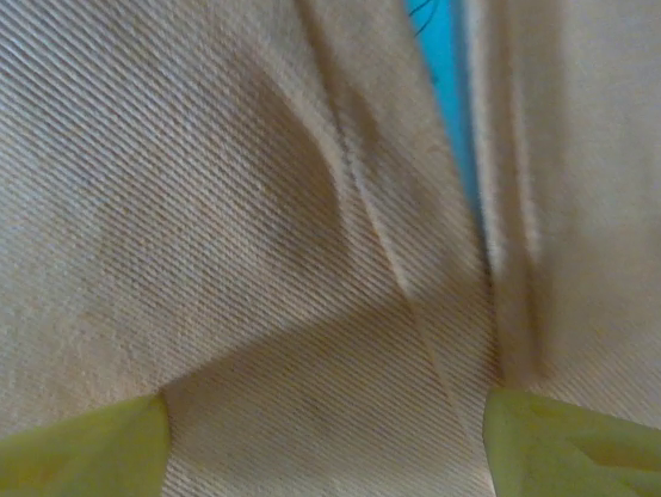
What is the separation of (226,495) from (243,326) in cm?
4.3

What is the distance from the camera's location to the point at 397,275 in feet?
0.312

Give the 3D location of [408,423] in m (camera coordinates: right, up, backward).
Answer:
(0.018, -0.040, -0.107)

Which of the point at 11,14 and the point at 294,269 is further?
the point at 294,269

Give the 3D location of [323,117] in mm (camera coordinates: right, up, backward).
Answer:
(-1, 23, -82)

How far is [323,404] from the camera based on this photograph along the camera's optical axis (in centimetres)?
10.0

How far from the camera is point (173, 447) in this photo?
9.6 cm

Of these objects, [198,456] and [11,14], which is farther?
[198,456]

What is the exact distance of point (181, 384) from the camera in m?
0.093

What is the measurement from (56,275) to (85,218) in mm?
12

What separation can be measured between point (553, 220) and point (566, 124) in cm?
1.9

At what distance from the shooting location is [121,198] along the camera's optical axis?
79 mm

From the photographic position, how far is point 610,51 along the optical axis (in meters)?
0.089

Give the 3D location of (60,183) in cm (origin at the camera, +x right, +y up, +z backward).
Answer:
(-4.5, 1.1, -7.6)

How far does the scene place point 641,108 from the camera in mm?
95

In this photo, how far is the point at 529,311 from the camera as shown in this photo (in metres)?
0.101

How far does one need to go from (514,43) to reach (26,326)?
103 millimetres

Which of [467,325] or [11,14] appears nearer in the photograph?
[11,14]

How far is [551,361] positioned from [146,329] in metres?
0.087

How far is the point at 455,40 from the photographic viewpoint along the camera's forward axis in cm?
8.2

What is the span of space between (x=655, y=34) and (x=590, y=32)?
14 mm
